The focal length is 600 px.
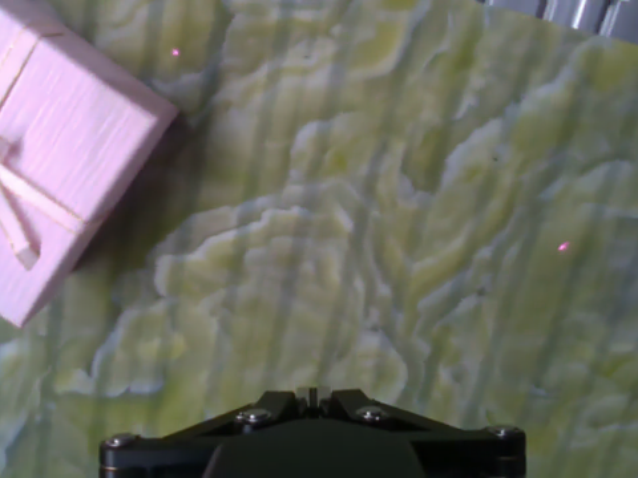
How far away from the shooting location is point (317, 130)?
0.400 metres

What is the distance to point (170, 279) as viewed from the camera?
0.431 m

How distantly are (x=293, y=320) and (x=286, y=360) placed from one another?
0.033m

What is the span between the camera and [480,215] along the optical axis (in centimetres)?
41.8

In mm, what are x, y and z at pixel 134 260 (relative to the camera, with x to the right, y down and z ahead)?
(-130, 15, 427)

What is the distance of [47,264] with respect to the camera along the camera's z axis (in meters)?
0.344

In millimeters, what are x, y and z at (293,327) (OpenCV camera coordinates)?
(-19, 65, 442)

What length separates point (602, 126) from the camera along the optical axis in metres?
0.400

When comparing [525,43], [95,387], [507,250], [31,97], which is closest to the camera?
[31,97]

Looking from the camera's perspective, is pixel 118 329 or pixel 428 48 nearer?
pixel 428 48

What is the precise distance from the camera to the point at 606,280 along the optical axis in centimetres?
43.3

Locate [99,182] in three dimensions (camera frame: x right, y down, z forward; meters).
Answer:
(-0.121, -0.031, 0.332)

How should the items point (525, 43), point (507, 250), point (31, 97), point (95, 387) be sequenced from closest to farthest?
point (31, 97) < point (525, 43) < point (507, 250) < point (95, 387)

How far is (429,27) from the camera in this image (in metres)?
0.381

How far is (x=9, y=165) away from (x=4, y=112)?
1.12 inches

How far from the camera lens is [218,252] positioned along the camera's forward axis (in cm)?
42.5

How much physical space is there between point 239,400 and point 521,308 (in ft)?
0.727

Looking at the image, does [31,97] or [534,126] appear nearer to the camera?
[31,97]

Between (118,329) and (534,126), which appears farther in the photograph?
(118,329)

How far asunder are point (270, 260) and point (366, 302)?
0.076 m

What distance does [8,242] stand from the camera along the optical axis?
0.341 m

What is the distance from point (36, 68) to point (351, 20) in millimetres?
186

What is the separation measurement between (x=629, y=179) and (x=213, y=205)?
286 millimetres
